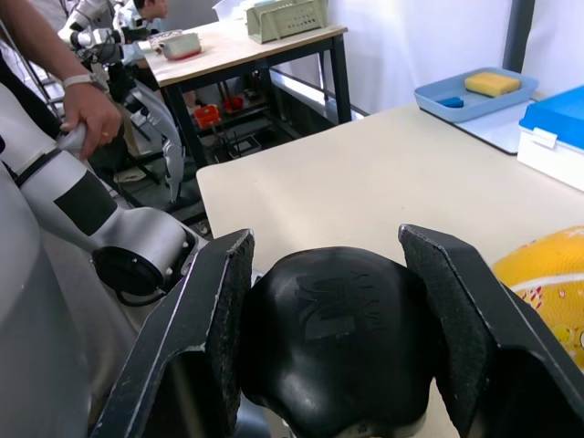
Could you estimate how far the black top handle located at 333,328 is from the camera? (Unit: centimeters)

6.8 cm

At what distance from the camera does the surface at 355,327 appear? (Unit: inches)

2.7 in

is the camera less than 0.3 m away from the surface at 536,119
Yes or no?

no

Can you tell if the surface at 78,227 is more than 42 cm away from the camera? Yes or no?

no

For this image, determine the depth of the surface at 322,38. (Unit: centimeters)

132.5 cm

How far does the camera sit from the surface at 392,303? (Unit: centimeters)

7.3 cm

